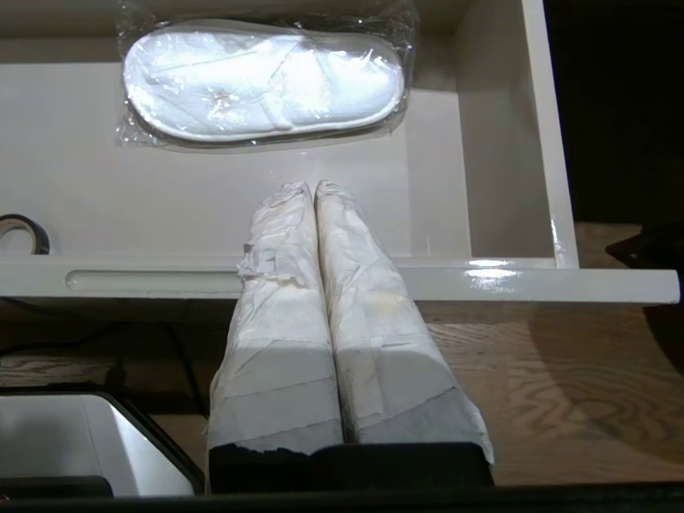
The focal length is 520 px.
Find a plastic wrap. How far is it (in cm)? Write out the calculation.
Location: (253, 81)
Endpoints: (123, 78), (410, 74)
Size in pixels = sqrt((410 - 123)^2 + (78 - 74)^2) = 287 px
Physical size: about 28.3 cm
Distance = focal length * physical size / size in pixels = 520 * 28.3 / 287 = 51.3 cm
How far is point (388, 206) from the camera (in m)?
0.51
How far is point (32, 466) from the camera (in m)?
0.57
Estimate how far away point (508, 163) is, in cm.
42.1
